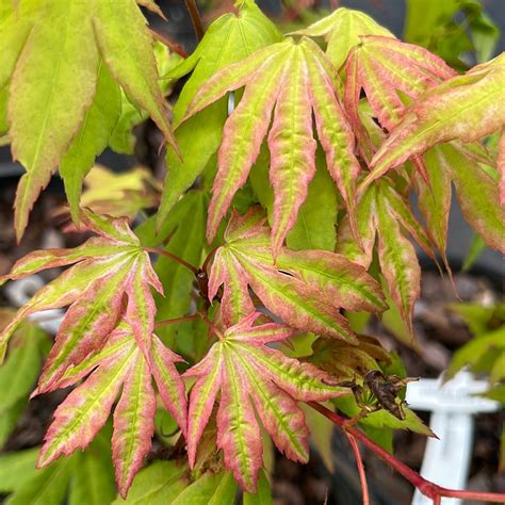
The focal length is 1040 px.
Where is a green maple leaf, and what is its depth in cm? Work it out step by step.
Position in the image: (289, 131)
Edges: (274, 253), (287, 39)
Apparent size = sqrt((287 - 274)^2 + (253 - 39)^2) = 214 px
Real size: about 5.9 cm
Depth = focal length * real size / apparent size = 1040 * 5.9 / 214 = 28.7 cm
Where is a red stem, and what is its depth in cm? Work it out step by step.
Position in the image: (173, 258)
Edges: (144, 247), (197, 270)
Apparent size = sqrt((197 - 144)^2 + (270 - 247)^2) = 58 px
Real size: about 1.8 cm
Depth = focal length * real size / apparent size = 1040 * 1.8 / 58 = 32.3 cm
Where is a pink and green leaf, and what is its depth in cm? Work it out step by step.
Position in the image: (251, 393)
Edges: (241, 485), (260, 314)
Apparent size = sqrt((260 - 241)^2 + (485 - 314)^2) = 172 px
Real size: about 4.8 cm
Depth = focal length * real size / apparent size = 1040 * 4.8 / 172 = 29.0 cm
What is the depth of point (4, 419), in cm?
42.5
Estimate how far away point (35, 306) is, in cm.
29.4
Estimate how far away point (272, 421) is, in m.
0.291
